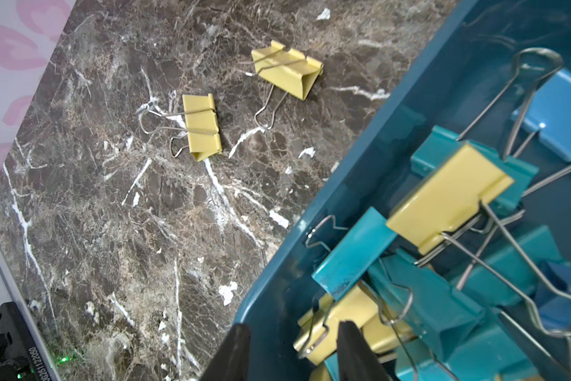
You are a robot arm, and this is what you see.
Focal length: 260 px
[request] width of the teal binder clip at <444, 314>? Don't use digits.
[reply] three centimetres
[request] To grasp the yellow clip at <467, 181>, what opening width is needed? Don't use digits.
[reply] three centimetres
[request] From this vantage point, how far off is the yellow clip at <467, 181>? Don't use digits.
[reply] twelve centimetres
